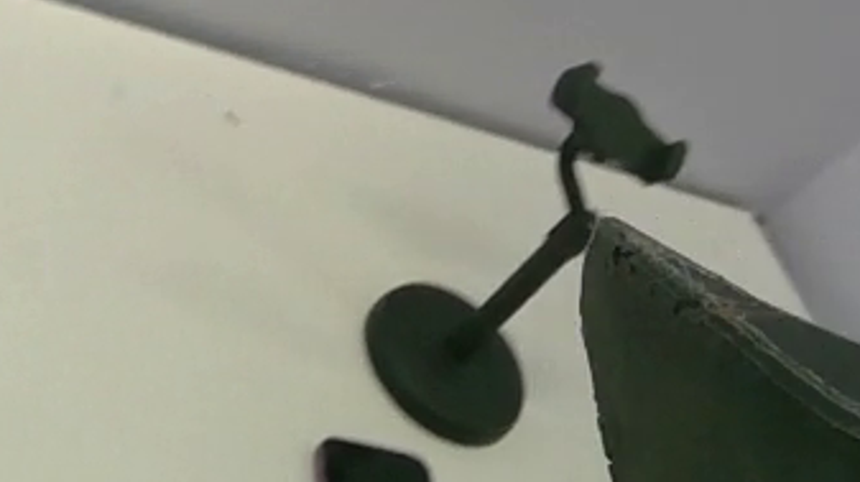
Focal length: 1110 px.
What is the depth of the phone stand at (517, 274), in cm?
64.9
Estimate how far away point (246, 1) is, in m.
0.813
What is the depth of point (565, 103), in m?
0.588
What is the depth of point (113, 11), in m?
0.804
